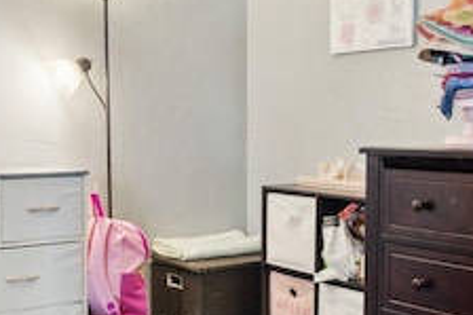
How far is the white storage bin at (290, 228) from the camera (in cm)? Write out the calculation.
Edge pixels: (292, 194), (290, 270)
True size ≈ 27.9 cm
Apparent size = √((292 − 290)² + (270 − 194)²) = 76 px
Focal length ≈ 830 px
Distance from the camera = focal length × true size / apparent size = 830 × 27.9 / 76 = 304.7 cm
